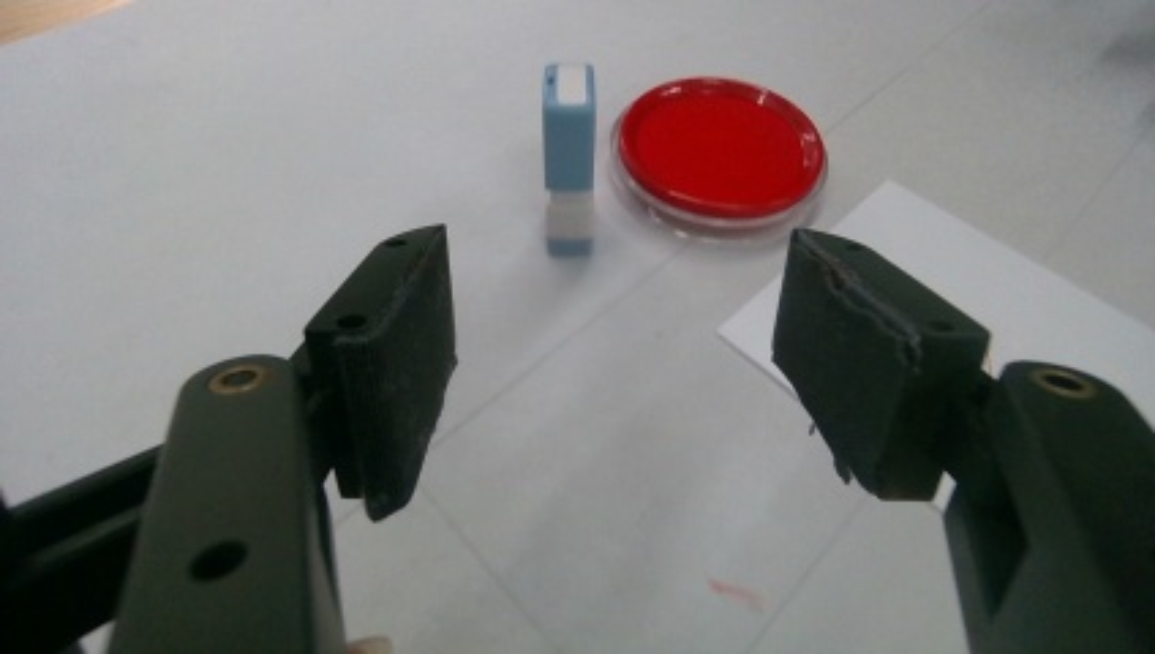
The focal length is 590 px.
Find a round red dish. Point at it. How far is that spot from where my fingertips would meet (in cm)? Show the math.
Where the fingertips would meet: at (603, 301), depth ≈ 10.8 cm
Round red dish: at (720, 148), depth ≈ 21.9 cm
Ahead = object depth - fingertip depth = 21.9 - 10.8 = 11.1 cm
Right of the fingertips ≈ 4.8 cm
Down from the fingertips ≈ -6.2 cm
Distance = √(ahead² + right² + down²) = √(11.1² + 4.8² + (-6.2)²) = 13.6 cm
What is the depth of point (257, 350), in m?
0.181
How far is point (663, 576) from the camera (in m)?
0.146
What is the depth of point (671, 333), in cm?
18.7
